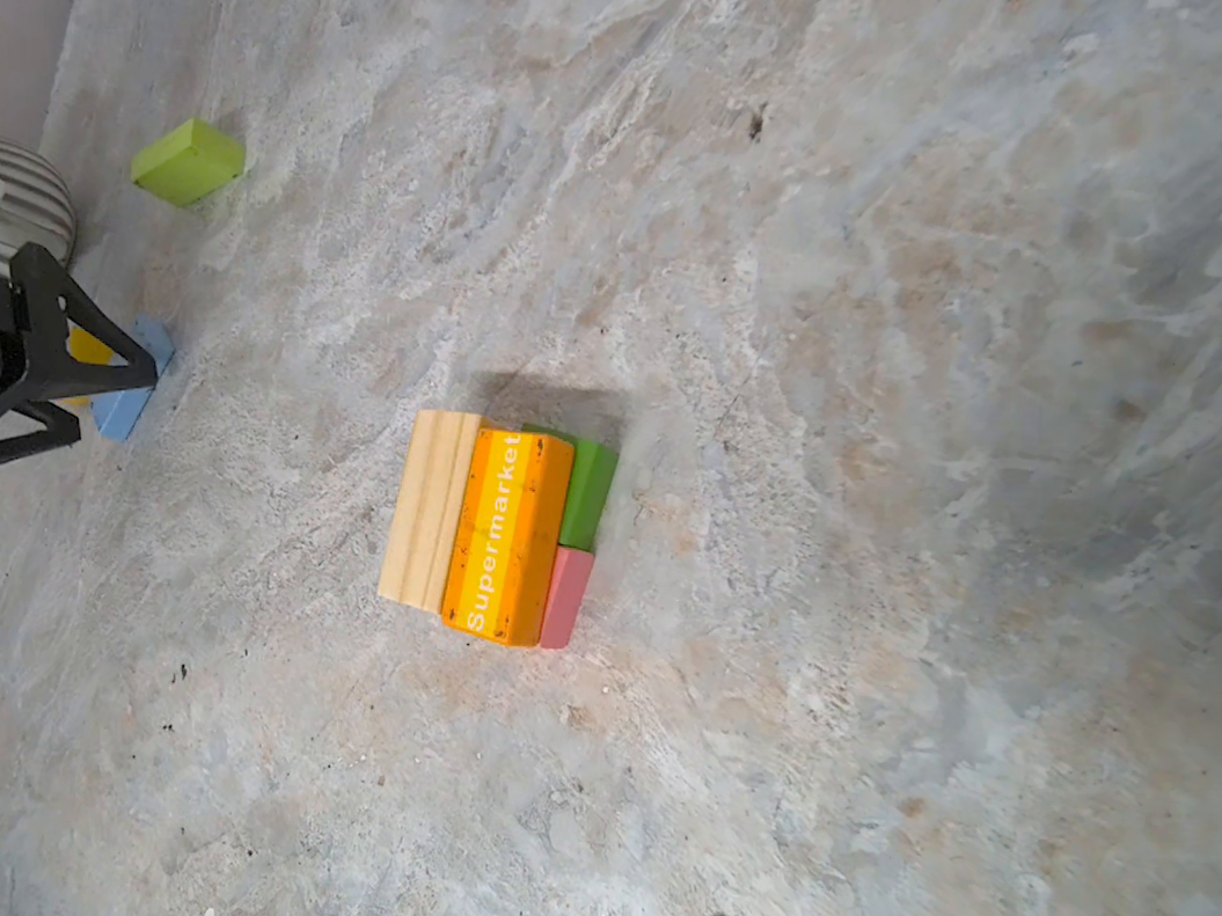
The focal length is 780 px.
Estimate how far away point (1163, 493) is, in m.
0.16
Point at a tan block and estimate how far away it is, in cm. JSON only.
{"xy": [429, 507], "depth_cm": 24.9}
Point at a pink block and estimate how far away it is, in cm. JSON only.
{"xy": [568, 592], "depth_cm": 23.8}
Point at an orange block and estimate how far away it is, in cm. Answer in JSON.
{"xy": [506, 534], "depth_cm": 22.8}
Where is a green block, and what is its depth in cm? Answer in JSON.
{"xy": [585, 490], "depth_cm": 23.5}
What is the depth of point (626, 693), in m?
0.23
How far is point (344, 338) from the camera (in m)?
0.34
